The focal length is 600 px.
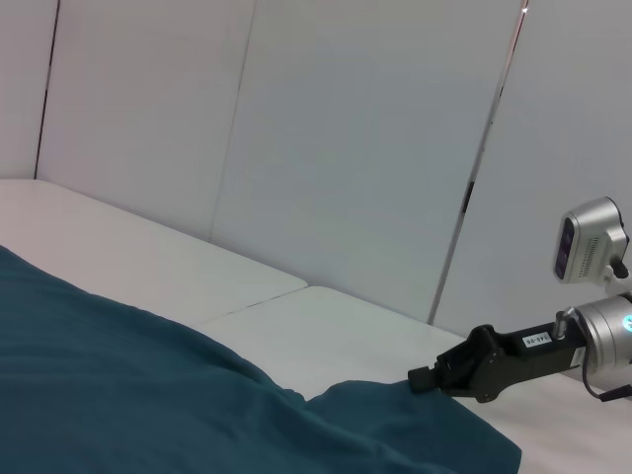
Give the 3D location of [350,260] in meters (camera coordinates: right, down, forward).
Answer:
(0.059, 0.028, 0.882)

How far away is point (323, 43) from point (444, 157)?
24.1cm

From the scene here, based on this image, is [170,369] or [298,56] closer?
[170,369]

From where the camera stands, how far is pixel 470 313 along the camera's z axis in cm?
81.4

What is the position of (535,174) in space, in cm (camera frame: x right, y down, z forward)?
(28.2, -8.4, 75.7)

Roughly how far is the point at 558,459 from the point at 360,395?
0.593 ft

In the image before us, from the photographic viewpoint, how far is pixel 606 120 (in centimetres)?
71.6

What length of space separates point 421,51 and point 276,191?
0.955 feet

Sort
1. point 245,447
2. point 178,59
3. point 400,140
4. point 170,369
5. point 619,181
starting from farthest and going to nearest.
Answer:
point 178,59, point 400,140, point 619,181, point 170,369, point 245,447

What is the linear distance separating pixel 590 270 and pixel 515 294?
220 mm

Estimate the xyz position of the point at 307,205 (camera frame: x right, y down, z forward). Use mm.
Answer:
(-3, -53, 902)

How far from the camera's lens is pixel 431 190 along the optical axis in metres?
0.82

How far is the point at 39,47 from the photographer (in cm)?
104.3

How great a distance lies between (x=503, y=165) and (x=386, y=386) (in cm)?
35.6

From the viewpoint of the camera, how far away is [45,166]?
1.11 meters

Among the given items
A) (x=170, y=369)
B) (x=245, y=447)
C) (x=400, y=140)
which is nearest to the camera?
(x=245, y=447)

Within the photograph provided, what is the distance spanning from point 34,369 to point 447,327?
541mm

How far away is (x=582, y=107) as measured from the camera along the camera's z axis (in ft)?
2.38

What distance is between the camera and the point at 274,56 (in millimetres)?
898

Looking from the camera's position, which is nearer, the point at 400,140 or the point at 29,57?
the point at 400,140

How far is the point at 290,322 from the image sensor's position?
2.336ft

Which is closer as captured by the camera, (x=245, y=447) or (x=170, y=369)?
(x=245, y=447)

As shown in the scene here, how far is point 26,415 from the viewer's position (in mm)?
407
